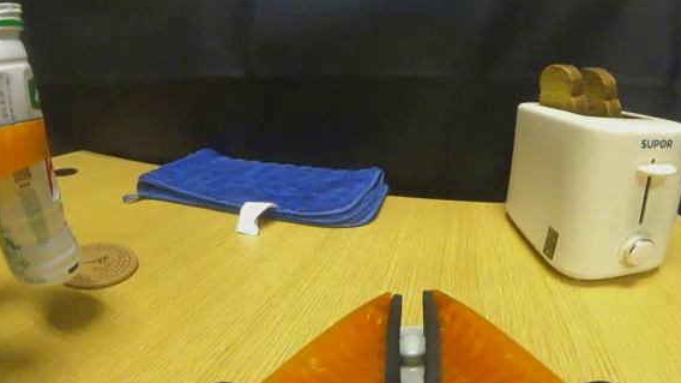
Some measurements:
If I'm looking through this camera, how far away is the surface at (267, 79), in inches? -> That's 21.8in.
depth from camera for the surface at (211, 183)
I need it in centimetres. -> The depth is 52.9cm.
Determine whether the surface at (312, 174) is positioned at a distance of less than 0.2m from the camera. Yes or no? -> no
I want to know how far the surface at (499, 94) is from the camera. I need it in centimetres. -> About 48.0cm from the camera.
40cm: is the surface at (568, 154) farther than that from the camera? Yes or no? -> no
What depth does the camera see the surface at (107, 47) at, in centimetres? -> Around 59.2cm.
